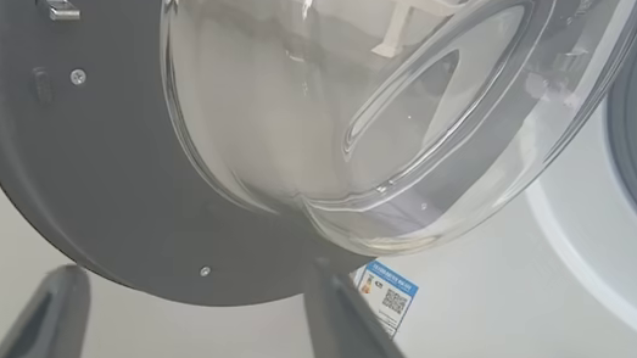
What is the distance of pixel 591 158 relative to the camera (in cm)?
57.3

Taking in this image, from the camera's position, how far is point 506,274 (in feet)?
2.067

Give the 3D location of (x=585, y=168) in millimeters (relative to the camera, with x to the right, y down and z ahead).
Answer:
(236, -9, 577)

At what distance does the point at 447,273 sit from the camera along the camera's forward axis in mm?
663

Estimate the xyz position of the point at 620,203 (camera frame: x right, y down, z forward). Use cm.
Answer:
(26.4, 2.3, 57.5)

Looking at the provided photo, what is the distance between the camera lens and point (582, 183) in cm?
58.2

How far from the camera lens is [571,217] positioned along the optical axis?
59.6 cm

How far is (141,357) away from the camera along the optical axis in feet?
2.117

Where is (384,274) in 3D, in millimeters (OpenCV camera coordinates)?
(73, 111, 706)

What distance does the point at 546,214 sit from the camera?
60.0 centimetres

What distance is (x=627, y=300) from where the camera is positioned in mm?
595

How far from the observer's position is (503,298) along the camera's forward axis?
25.21 inches
